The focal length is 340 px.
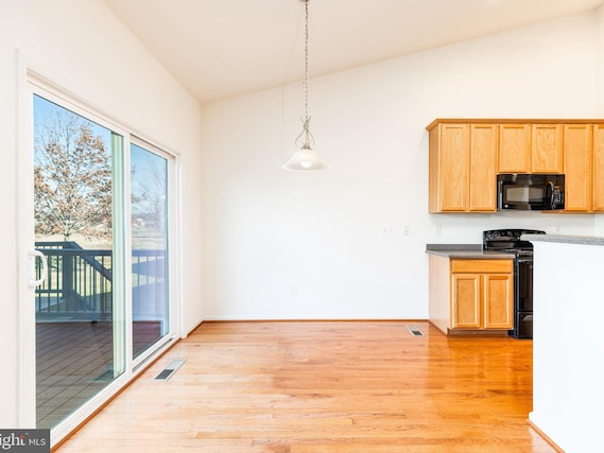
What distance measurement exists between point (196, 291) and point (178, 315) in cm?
51

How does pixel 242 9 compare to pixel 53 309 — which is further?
pixel 242 9

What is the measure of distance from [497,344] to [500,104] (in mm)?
2916

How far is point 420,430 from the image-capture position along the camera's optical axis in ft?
6.62

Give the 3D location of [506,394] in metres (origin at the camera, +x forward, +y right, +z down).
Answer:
(2.42, 1.51, 1.23)

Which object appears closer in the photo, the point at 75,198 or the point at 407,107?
the point at 75,198

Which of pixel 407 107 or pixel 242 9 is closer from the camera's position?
pixel 242 9

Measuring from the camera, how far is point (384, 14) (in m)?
3.23

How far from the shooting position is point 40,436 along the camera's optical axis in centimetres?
178

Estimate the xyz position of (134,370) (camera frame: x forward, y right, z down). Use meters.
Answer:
(2.84, -1.37, 1.19)

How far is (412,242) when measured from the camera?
428 cm

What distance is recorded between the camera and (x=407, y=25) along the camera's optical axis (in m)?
3.54

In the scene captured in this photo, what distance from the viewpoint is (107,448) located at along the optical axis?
6.38ft

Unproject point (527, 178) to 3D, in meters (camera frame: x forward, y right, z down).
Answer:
(3.85, 2.64, -0.56)

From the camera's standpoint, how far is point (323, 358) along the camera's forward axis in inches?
124

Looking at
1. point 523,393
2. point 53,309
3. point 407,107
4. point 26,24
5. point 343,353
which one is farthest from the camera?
point 407,107

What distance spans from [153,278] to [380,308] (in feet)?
8.83

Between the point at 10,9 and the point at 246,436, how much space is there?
2.50 m

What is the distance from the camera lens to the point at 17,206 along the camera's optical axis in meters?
1.68

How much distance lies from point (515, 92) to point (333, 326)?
12.2 ft

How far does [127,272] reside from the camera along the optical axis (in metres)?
2.72

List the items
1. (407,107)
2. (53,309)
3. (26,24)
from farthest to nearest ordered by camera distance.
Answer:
(407,107)
(53,309)
(26,24)

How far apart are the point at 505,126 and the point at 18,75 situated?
14.2ft
